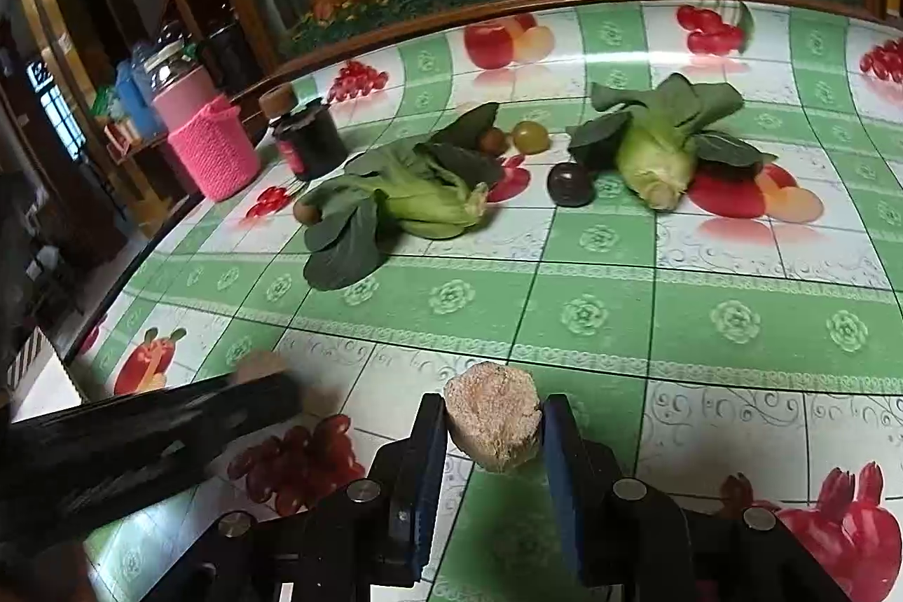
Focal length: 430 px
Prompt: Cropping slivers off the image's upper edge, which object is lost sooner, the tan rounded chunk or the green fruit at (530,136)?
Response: the green fruit

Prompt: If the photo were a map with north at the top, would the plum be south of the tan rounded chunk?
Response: no

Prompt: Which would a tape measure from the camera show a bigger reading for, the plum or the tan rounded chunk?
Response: the plum

